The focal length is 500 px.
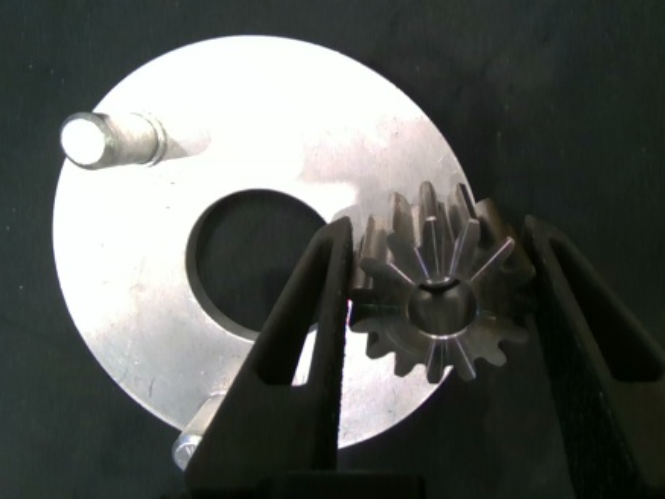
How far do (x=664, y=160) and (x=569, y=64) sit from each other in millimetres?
42

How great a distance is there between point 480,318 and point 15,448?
0.628 feet

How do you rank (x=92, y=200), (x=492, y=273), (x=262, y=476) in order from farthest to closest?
(x=92, y=200) > (x=492, y=273) > (x=262, y=476)

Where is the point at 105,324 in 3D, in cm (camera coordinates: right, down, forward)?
(-7.5, 2.5, 17.4)

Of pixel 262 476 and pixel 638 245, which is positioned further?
pixel 638 245

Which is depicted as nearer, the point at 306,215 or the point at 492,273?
the point at 492,273

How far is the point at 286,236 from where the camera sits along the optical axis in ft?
0.540

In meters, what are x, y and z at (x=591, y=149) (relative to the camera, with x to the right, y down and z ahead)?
(0.080, -0.031, 0.144)

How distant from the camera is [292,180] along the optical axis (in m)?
0.155

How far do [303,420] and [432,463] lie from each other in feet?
0.416

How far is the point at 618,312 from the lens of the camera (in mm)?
83

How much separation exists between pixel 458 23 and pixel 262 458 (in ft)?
0.425

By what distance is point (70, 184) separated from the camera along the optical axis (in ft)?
0.544

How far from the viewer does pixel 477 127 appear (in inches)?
5.82

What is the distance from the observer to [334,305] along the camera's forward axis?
0.091m

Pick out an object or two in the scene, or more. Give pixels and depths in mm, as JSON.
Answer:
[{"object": "white disc", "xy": [171, 332], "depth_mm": 172}]

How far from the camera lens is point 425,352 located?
0.342 feet

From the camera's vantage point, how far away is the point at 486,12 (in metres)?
0.140
